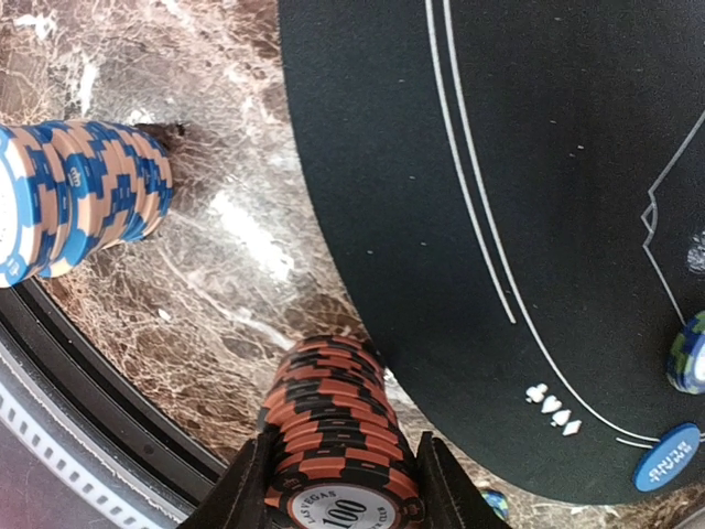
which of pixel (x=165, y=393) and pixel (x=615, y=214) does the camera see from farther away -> pixel (x=165, y=393)
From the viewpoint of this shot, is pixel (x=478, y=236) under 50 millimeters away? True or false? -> false
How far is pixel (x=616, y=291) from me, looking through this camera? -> ~114 millimeters
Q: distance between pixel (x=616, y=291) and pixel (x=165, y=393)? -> ~182 millimeters
